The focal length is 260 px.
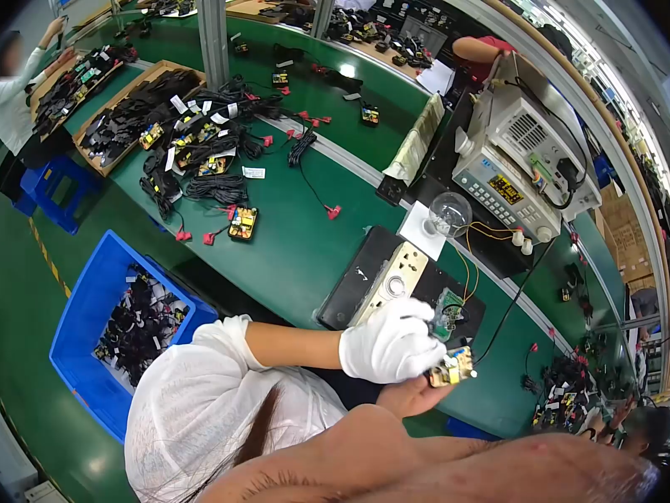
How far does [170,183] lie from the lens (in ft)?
1.24

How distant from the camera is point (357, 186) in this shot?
1.575 feet

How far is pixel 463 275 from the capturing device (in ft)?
1.48

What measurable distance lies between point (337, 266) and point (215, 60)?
1.625ft

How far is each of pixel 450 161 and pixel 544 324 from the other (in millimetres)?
515

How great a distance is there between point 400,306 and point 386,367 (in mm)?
64

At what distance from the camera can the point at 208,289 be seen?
121.2 cm

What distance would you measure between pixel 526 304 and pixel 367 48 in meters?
0.93

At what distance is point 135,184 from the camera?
38.8 centimetres

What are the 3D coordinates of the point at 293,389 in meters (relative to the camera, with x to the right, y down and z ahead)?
(-0.049, 0.167, 0.278)

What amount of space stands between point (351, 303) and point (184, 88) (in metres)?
0.63

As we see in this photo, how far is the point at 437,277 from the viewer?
17.22 inches

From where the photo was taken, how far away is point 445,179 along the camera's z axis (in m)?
0.41

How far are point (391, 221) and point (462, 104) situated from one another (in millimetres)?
390

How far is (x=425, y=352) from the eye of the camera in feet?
0.73

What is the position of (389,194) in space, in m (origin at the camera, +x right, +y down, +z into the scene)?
(0.106, -0.110, 0.482)

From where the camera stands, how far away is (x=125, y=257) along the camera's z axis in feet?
2.28

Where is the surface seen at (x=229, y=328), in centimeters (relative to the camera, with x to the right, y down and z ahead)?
(-15.3, 11.1, 34.1)
